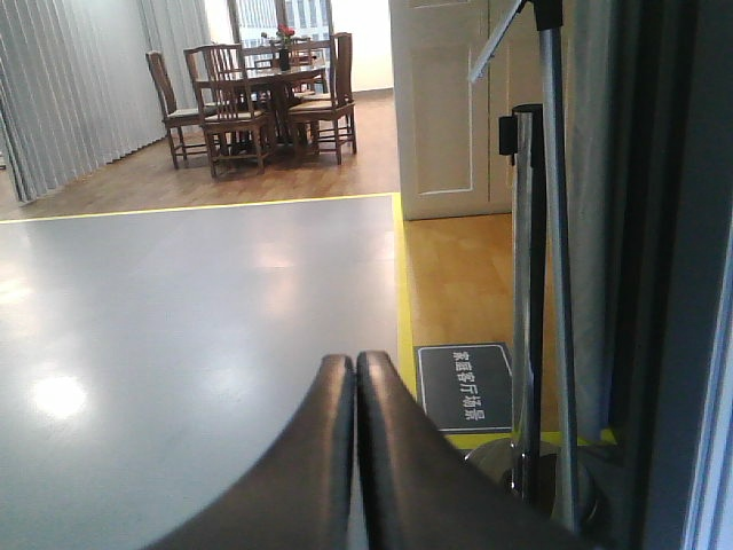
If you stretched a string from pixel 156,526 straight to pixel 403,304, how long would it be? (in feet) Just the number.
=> 3.7
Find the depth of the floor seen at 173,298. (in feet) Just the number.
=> 7.8
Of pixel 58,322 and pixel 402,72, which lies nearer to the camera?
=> pixel 58,322
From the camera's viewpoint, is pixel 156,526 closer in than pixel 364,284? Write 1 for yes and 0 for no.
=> 1
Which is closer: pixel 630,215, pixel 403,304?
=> pixel 630,215
